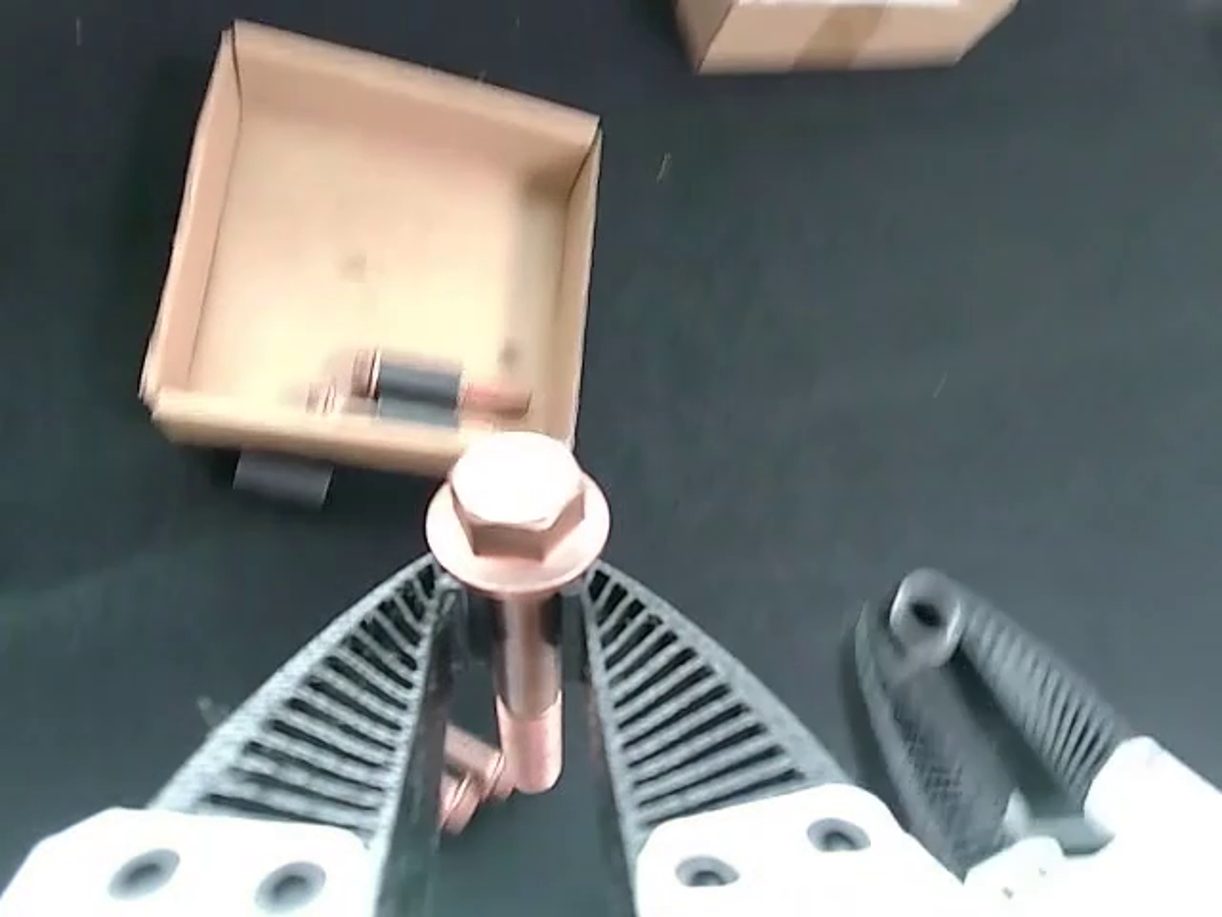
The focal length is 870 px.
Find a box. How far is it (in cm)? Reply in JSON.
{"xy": [401, 209], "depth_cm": 39.6}
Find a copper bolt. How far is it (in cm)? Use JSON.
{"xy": [520, 520], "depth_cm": 10.4}
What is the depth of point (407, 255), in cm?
39.3
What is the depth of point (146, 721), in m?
0.312
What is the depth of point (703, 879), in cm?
7.4
